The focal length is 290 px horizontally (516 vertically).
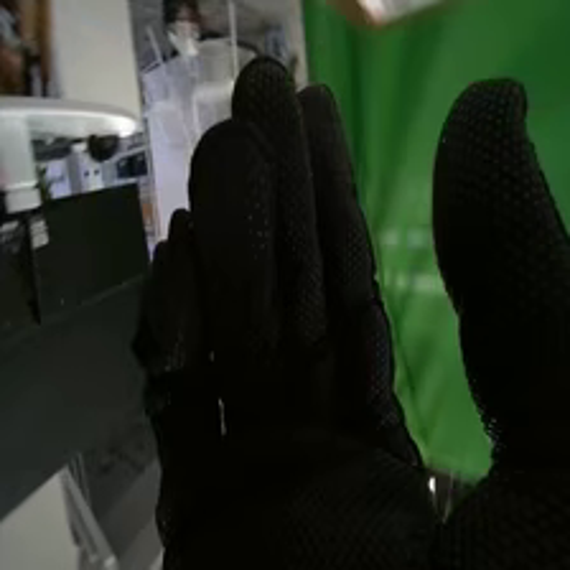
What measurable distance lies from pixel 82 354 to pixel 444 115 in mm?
1294

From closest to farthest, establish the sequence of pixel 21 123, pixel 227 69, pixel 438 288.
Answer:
pixel 21 123 < pixel 438 288 < pixel 227 69

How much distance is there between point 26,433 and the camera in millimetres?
641

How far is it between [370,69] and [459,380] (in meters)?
0.846

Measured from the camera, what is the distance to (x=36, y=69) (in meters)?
0.675

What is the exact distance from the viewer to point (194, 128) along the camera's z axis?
107.75 inches

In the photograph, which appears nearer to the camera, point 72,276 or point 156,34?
point 72,276

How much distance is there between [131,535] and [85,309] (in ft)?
8.213

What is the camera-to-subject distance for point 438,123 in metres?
1.133

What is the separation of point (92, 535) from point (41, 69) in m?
2.677

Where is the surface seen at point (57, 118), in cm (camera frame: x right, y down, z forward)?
(-43.5, -17.5, 53.7)

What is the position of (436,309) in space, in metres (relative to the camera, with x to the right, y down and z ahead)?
(0.643, 0.064, 1.238)

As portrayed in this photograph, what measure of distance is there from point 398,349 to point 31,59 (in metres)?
1.377

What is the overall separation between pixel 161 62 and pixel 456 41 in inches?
105.30

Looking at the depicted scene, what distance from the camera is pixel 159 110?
292.1cm

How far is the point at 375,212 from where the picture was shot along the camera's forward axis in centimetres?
130.5

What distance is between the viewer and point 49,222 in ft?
2.156

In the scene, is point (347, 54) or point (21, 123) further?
point (347, 54)

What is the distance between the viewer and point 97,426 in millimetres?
763

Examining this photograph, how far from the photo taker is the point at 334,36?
4.245 feet

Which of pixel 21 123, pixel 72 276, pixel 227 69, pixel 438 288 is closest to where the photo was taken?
pixel 21 123

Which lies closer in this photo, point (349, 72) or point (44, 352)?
point (44, 352)

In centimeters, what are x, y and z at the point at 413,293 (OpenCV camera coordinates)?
(55.7, 2.7, 127.2)
